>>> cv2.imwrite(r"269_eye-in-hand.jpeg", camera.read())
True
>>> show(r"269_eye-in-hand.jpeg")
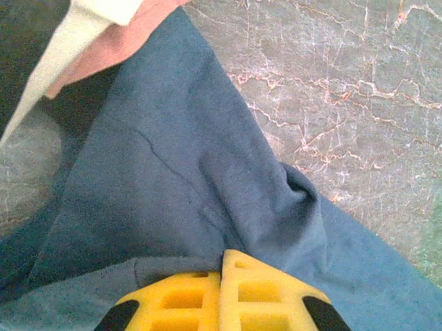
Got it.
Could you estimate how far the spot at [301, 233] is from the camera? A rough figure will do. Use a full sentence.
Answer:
The spot at [301, 233] is at a depth of 165 mm.
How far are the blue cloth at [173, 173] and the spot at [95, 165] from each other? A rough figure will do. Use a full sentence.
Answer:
A straight line from the blue cloth at [173, 173] to the spot at [95, 165] would be 43 mm long.
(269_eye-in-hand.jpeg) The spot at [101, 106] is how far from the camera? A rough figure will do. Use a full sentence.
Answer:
The spot at [101, 106] appears at a camera distance of 142 mm.
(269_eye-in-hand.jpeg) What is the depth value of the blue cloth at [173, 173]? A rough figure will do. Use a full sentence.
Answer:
Measured from the camera, the blue cloth at [173, 173] is 161 mm away.
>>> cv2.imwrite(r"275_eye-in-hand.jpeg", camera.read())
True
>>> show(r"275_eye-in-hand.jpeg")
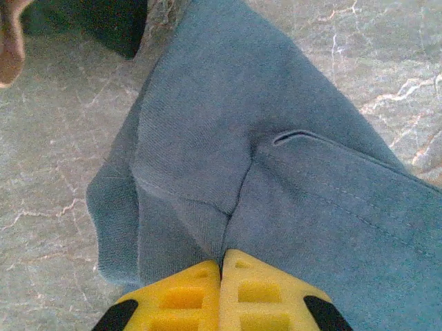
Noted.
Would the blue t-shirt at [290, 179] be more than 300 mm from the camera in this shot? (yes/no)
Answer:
No.
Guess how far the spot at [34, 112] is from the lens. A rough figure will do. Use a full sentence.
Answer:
The estimated depth of the spot at [34, 112] from the camera is 112 mm.
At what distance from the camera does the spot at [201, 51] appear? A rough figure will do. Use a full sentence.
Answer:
From the viewpoint of this photo, the spot at [201, 51] is 100 mm away.
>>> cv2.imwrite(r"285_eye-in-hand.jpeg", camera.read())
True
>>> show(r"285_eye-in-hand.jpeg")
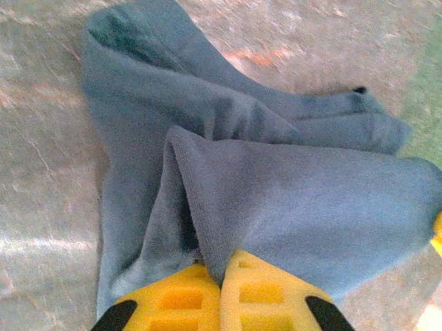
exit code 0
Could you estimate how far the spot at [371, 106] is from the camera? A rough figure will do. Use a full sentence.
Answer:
The depth of the spot at [371, 106] is 223 mm.
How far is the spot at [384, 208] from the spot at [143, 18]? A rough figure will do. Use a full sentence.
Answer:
From the spot at [384, 208] to the spot at [143, 18] it is 183 mm.
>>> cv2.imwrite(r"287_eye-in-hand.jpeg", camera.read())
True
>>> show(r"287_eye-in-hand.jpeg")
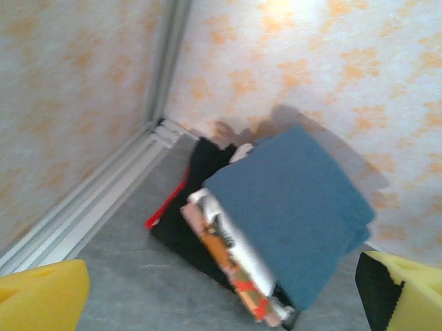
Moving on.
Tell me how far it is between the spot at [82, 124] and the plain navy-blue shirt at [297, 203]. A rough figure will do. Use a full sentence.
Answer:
The plain navy-blue shirt at [297, 203] lies at a distance from the spot at [82, 124] of about 332 mm.
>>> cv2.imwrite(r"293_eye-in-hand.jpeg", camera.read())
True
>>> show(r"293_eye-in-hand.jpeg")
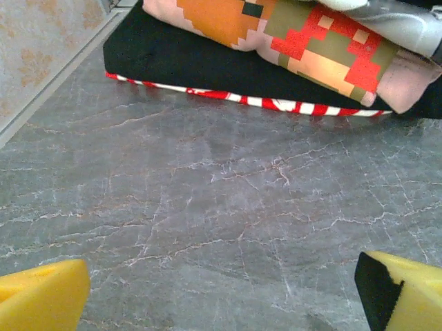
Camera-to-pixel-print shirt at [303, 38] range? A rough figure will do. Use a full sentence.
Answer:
The pixel-print shirt at [303, 38] appears at a camera distance of 155 mm.
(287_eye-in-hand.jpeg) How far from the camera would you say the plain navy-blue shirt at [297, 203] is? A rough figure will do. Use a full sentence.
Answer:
The plain navy-blue shirt at [297, 203] appears at a camera distance of 381 mm.
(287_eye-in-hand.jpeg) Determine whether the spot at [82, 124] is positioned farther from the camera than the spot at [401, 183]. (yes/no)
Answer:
No.
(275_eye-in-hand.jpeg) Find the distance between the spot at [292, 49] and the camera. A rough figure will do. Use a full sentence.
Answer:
The picture puts the spot at [292, 49] at a depth of 101 mm.
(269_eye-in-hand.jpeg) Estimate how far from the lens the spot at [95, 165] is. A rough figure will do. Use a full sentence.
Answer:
The distance between the camera and the spot at [95, 165] comes out to 142 mm.
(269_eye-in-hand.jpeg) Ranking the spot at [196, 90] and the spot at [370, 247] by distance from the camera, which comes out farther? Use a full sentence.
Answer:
Comparing the spot at [196, 90] with the spot at [370, 247], the object at greater depth is the spot at [370, 247].
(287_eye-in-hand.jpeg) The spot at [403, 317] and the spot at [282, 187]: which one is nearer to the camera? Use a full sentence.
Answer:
In the comparison between the spot at [403, 317] and the spot at [282, 187], the closer to the camera is the spot at [403, 317].
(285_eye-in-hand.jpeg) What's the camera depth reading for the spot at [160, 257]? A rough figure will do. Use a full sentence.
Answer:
The picture puts the spot at [160, 257] at a depth of 131 mm.
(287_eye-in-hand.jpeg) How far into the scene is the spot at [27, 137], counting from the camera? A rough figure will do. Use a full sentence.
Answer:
The spot at [27, 137] sits 314 mm from the camera.
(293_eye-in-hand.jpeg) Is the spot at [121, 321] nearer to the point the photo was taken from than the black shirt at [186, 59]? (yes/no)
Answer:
Yes.
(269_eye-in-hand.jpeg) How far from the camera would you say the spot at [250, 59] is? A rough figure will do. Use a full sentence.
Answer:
Relative to the camera, the spot at [250, 59] sits at a depth of 173 mm.
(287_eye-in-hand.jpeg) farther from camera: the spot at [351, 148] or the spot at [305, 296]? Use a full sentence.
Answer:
For the spot at [351, 148] versus the spot at [305, 296], the deeper object is the spot at [351, 148].
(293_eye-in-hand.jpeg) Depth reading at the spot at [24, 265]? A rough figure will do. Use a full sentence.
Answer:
Looking through the camera, the spot at [24, 265] is about 159 mm away.
